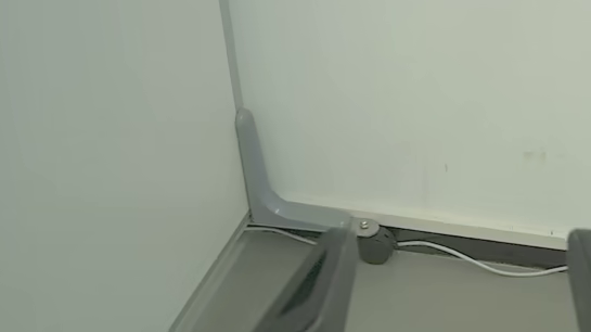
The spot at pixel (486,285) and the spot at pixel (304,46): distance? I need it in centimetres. Approximately 39.9cm.
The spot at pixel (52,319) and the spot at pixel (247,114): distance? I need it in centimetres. Approximately 35.3cm.
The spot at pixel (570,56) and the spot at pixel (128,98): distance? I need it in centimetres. Approximately 46.6cm.
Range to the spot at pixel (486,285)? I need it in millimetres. Approximately 694mm.
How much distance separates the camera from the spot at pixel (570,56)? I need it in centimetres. Approximately 57.5cm.
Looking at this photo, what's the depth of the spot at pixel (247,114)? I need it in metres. Approximately 0.716m.
